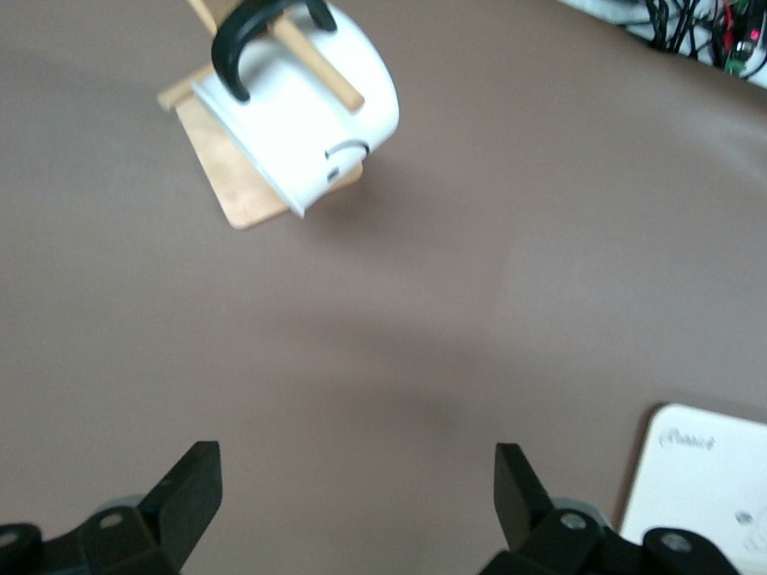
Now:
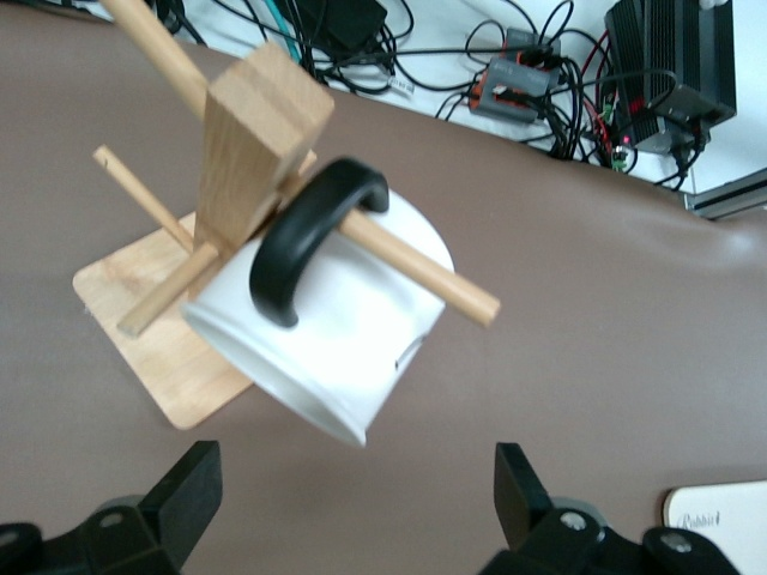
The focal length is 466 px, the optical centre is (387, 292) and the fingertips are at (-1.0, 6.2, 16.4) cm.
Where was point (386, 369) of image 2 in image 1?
[317, 156]
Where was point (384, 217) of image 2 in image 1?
[329, 36]
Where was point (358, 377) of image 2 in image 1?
[295, 156]
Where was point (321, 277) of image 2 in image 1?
[272, 71]
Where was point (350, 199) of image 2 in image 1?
[276, 7]
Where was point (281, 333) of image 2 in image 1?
[237, 106]
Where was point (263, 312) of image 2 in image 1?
[223, 84]
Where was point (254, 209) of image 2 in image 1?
[226, 2]
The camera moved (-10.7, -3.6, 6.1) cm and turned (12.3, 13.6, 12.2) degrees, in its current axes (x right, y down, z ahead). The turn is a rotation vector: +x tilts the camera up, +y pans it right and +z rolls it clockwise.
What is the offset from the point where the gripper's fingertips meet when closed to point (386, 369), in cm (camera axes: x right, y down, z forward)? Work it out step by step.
In image 1: (317, 156)
Lens distortion: small
With the camera's turn undone = (317, 156) rotated by (-12.3, -13.6, -12.2) degrees = (184, 284)
Shift in x = 184 − 386 = -202 px
Pixels from centre = 184 − 387 = -203 px
Depth = (focal length × move right − pixels from centre × move ahead) ÷ shift = (466 × (-10.7) − (-203) × 6.1) ÷ (-202) = (-4986.2 − (-1238.3)) ÷ (-202) = -3747.9 ÷ (-202) = 18.6 cm
Right of the camera = (x − centre x) × depth ÷ focal length = (386 − 387) × 18.6 ÷ 466 = 0.0 cm
Down from the camera = (y − centre y) × depth ÷ focal length = (369 − 292) × 18.6 ÷ 466 = 3.1 cm
Offset = (right, down, depth) − fingertips = (0.0, 3.1, 18.6) − (-1.0, 6.2, 16.4) = (1.0, -3.1, 2.2) cm
Would the fingertips close on that exact spot? no
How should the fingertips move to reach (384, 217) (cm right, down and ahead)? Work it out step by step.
In image 1: (329, 36)
Lens distortion: small
With the camera's turn undone = (329, 36) rotated by (-12.3, -13.6, -12.2) degrees = (179, 170)
Shift in x = 179 − 384 = -205 px
Pixels from centre = 179 − 387 = -208 px
Depth = (focal length × move right − pixels from centre × move ahead) ÷ shift = (466 × (-10.7) − (-208) × 6.1) ÷ (-205) = (-4986.2 − (-1268.8)) ÷ (-205) = -3717.4 ÷ (-205) = 18.1 cm
Right of the camera = (x − centre x) × depth ÷ focal length = (384 − 387) × 18.1 ÷ 466 = -0.1 cm
Down from the camera = (y − centre y) × depth ÷ focal length = (217 − 292) × 18.1 ÷ 466 = -2.9 cm
Offset = (right, down, depth) − fingertips = (-0.1, -2.9, 18.1) − (-1.0, 6.2, 16.4) = (0.9, -9.1, 1.7) cm
Would the fingertips close on that exact spot? no
